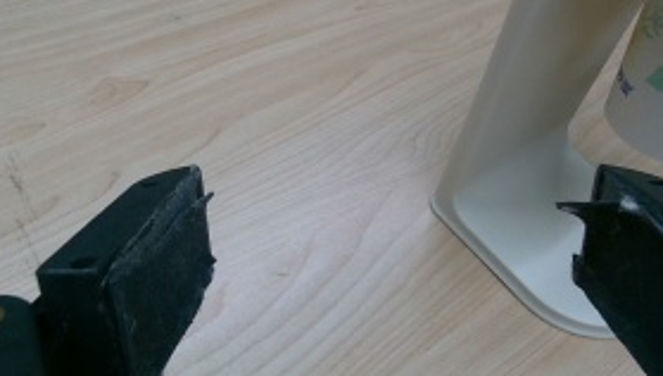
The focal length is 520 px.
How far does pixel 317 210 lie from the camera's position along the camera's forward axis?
29.4cm

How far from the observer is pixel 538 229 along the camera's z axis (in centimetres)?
28.3

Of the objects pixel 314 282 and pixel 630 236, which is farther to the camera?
pixel 314 282

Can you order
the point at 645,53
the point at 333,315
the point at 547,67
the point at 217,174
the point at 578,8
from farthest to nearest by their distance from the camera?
the point at 217,174, the point at 333,315, the point at 547,67, the point at 578,8, the point at 645,53

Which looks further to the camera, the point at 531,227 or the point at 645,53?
the point at 531,227

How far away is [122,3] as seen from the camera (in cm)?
39.7

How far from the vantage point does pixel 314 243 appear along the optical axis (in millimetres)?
281

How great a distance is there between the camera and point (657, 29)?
178mm

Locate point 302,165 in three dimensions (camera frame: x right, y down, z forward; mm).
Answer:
(-17, -13, 314)

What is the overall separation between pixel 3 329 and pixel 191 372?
0.597 ft

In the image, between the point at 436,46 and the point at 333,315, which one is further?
the point at 436,46

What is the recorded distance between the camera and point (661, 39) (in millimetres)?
177

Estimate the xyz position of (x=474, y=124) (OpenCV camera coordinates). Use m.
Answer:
(0.070, -0.031, 0.252)

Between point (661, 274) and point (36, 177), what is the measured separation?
306 millimetres

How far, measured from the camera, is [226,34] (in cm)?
38.5

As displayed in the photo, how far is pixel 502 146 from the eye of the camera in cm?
27.1

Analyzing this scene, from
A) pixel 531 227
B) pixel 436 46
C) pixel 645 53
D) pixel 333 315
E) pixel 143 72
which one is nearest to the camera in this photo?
pixel 645 53

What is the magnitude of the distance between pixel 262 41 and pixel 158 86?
0.084 metres

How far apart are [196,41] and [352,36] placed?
0.114m

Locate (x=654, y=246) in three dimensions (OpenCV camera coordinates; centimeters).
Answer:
(5.4, 1.0, 8.3)

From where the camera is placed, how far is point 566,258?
0.274 m

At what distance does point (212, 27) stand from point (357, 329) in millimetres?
253
